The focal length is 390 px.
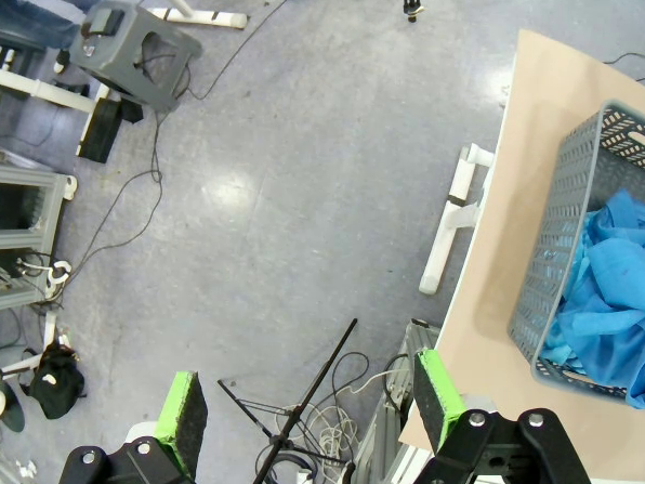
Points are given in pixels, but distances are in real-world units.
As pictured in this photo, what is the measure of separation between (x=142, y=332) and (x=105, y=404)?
1.610 feet

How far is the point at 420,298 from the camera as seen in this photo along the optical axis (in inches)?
52.12

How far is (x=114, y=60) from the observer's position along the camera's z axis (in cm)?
105.9

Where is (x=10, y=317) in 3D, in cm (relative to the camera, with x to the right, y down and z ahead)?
(-178.2, 42.4, 169.6)

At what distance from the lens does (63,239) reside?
62.49 inches

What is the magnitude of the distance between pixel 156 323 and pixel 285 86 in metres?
1.078

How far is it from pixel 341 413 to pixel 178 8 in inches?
67.66

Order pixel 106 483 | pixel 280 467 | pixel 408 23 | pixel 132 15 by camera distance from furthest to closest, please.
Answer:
1. pixel 280 467
2. pixel 408 23
3. pixel 132 15
4. pixel 106 483

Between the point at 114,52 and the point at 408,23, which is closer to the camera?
the point at 114,52

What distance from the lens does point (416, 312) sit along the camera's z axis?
1.328 metres

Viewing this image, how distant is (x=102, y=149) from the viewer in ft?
4.832

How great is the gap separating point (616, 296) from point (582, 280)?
5.0 cm

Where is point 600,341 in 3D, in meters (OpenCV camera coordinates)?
(0.278, 0.097, 0.312)

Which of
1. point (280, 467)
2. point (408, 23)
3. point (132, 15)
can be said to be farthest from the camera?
point (280, 467)

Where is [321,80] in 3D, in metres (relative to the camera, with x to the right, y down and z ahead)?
(0.000, -0.592, 1.355)

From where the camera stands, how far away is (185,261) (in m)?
1.468

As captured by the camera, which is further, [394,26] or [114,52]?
[394,26]

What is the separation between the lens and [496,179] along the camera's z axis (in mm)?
451

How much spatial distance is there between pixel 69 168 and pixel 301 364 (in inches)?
54.88

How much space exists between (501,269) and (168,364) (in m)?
1.443

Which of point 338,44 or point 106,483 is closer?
point 106,483

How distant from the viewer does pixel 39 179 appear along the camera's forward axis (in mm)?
1292

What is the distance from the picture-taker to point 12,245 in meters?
1.237
